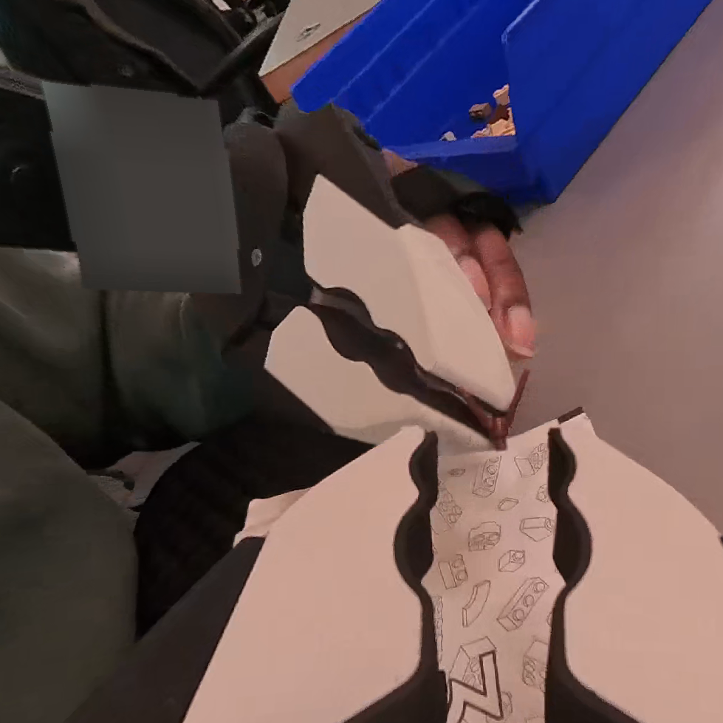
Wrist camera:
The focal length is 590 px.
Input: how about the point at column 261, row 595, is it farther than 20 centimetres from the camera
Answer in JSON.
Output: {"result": false}
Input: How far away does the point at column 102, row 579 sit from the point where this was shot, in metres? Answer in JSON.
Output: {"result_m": 0.321}
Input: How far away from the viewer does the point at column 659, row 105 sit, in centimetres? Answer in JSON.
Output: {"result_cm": 40.7}
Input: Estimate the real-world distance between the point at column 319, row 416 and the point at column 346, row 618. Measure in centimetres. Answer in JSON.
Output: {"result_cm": 11.3}
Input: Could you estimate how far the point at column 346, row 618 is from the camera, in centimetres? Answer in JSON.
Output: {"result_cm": 7.7}
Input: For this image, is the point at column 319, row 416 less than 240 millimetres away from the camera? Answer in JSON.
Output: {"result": true}
